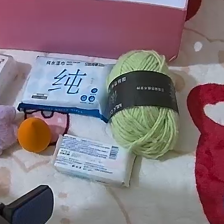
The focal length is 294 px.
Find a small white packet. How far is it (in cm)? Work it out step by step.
Pixel: (94, 160)
Edge pixels: (54, 151), (132, 169)
Size in pixels = √((132 − 54)² + (169 − 151)²) = 80 px
True size ≈ 8.7 cm
Distance = focal length × true size ÷ size in pixels = 294 × 8.7 ÷ 80 = 32.0 cm
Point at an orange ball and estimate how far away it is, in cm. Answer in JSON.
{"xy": [34, 135], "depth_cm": 31.1}
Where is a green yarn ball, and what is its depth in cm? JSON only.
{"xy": [143, 104], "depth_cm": 28.3}
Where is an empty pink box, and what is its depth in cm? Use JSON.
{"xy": [78, 24], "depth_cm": 33.1}
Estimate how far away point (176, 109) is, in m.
0.295
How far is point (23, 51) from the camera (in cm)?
40.0
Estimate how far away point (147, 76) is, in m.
0.297
